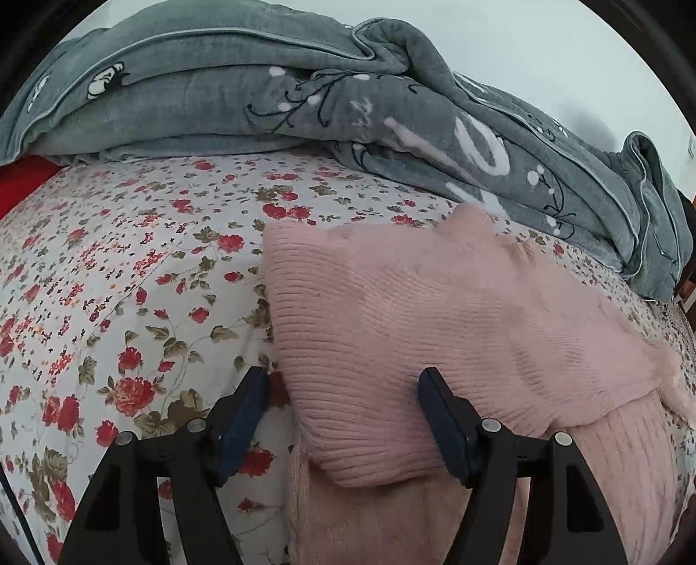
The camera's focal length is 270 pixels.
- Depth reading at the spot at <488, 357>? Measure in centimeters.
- 12.1 cm
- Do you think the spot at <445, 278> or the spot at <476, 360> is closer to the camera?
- the spot at <476, 360>
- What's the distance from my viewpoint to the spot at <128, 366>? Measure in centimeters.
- 9.2 cm
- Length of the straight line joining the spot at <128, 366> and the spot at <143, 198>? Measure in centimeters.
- 19.5 cm
